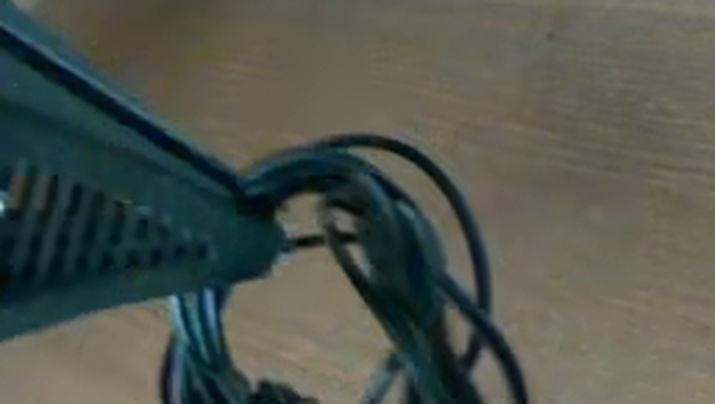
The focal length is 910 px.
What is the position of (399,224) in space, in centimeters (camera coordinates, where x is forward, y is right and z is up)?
(20.7, 1.0, -0.5)

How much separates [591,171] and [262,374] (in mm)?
235

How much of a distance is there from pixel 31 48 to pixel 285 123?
462 millimetres

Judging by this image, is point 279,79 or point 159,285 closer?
point 159,285

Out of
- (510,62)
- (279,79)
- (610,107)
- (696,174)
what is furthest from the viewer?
(279,79)

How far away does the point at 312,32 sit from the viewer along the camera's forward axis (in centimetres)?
69.0

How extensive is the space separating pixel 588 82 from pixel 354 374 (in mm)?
213

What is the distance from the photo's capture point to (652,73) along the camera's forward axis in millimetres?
483

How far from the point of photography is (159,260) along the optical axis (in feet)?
0.70

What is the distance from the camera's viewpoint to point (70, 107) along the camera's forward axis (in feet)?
0.63

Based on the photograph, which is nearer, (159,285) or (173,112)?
(159,285)

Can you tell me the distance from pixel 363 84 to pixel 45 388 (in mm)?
318

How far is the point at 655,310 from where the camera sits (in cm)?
41.7

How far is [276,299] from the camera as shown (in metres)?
0.59

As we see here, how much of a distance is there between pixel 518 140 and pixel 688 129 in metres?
0.10

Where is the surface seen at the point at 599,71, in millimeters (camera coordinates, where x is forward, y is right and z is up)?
(507, 138, 75)

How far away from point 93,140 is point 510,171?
351 mm

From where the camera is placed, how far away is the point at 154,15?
0.84 metres

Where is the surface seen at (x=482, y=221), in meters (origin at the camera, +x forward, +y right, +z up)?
(0.510, 0.071, -0.011)

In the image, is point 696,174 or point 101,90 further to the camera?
point 696,174

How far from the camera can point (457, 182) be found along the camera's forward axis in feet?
1.76

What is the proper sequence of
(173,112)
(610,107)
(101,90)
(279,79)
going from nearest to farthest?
(101,90), (610,107), (279,79), (173,112)

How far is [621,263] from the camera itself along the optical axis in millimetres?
441
